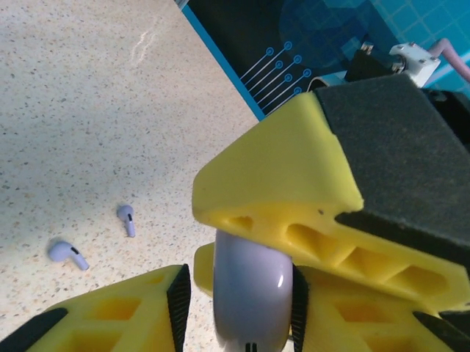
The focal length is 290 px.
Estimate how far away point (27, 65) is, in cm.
29.9
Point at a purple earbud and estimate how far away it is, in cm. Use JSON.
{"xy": [125, 212], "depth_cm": 28.4}
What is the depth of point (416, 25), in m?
0.51
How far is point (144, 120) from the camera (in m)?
0.38
